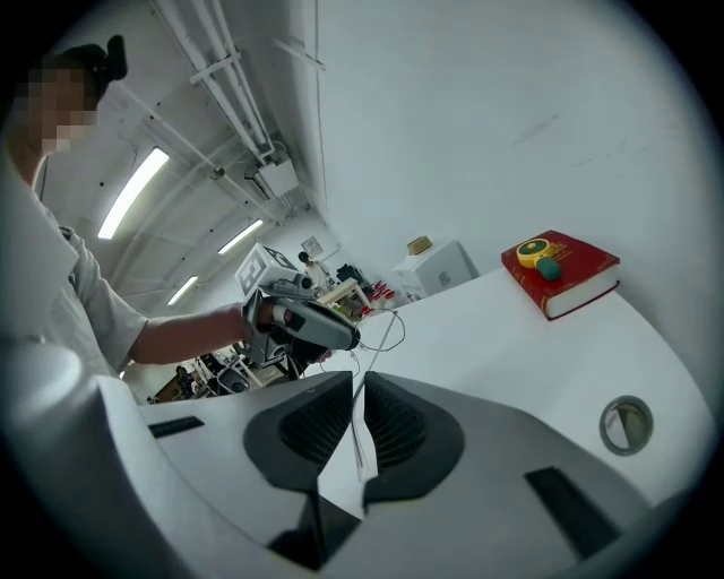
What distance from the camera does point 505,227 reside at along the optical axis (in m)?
0.49

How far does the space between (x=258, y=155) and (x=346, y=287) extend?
86.21 inches

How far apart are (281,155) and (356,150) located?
1956mm

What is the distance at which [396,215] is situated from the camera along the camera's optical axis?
1.18 m

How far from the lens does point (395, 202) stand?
3.551 feet

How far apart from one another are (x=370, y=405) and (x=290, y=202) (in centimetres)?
464.5

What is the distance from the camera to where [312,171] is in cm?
235.1

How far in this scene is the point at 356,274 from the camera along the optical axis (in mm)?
4366

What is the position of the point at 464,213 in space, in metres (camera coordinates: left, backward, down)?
(-0.445, -0.630, -0.318)

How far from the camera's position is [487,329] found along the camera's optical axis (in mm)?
300

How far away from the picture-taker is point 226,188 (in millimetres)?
2268

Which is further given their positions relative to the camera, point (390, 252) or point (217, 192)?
point (217, 192)

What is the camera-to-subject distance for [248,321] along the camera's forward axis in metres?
0.20

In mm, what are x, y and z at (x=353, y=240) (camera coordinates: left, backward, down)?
(116, -2832, -802)

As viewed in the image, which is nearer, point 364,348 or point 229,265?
point 364,348

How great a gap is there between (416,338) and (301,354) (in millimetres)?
322

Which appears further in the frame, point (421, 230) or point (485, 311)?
point (421, 230)
